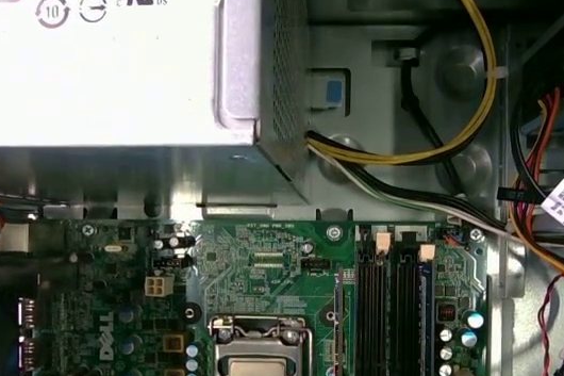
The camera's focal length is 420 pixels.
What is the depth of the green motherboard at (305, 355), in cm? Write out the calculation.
True span ~ 23.3 cm
Edge pixels: (46, 355), (484, 355)
Span in pixels = 484 - 46 = 438 px
Distance from the camera = focal length * true span / span in pixels = 420 * 23.3 / 438 = 22.3 cm
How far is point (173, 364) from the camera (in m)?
0.222
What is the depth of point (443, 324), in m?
0.209
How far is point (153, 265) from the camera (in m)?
0.222
